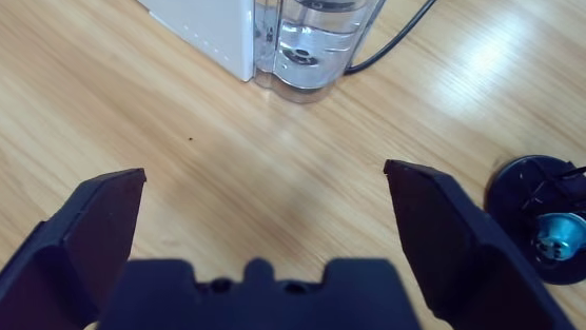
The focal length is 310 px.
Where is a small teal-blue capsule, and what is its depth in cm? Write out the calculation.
Pixel: (557, 233)
Opposite edges: (559, 213), (559, 260)
Size in the image = 260 - 213 = 47 px
Real size ≈ 3.5 cm
Depth = focal length × real size / size in the image = 310 × 3.5 / 47 = 23.1 cm
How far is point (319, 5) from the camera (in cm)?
18.5
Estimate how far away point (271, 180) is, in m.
0.269
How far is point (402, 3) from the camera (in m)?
0.320
